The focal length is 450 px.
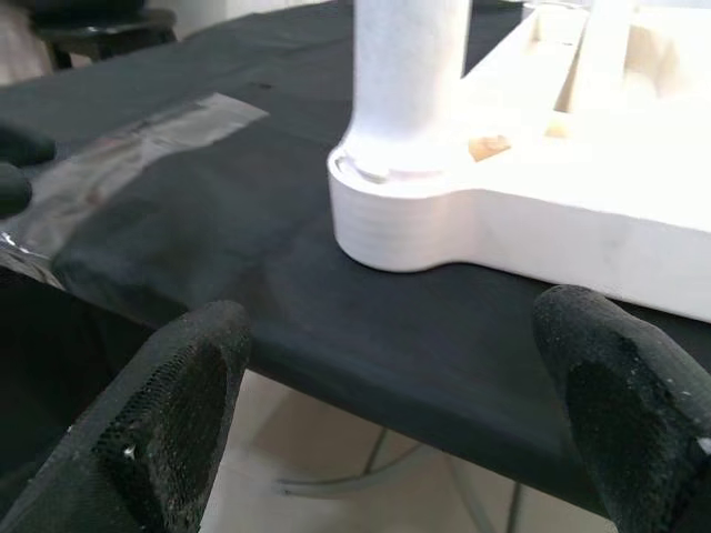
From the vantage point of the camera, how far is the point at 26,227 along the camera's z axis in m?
0.216

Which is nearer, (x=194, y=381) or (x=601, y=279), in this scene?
(x=194, y=381)

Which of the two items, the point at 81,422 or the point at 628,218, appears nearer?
the point at 81,422

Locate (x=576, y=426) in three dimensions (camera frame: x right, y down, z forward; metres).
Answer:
(0.041, 0.031, 0.085)

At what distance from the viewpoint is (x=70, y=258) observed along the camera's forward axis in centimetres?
19.7

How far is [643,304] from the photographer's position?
0.162 m

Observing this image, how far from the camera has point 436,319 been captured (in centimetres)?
16.8

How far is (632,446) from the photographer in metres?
0.066

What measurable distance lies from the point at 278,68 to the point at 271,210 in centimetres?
25.1

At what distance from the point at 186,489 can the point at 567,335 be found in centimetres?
7.0

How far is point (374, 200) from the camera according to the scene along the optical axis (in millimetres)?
164

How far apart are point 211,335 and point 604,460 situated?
0.070m

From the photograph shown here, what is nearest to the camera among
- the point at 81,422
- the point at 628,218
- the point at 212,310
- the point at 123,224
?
the point at 81,422

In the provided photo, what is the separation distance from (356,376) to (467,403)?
36 mm

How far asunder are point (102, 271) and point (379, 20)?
5.91 inches

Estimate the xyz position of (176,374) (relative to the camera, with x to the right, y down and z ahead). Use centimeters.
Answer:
(-2.8, 1.7, 6.9)

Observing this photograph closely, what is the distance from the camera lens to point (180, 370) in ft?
0.229

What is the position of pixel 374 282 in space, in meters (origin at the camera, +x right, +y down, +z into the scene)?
(0.008, 0.008, 0.185)

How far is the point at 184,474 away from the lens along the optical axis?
0.223 feet

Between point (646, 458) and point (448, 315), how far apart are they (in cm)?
10.7

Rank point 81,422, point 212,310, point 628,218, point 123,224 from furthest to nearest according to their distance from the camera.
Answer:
point 123,224 > point 628,218 > point 212,310 > point 81,422

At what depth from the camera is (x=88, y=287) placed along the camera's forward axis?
0.197 m

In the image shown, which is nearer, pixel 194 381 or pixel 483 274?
pixel 194 381
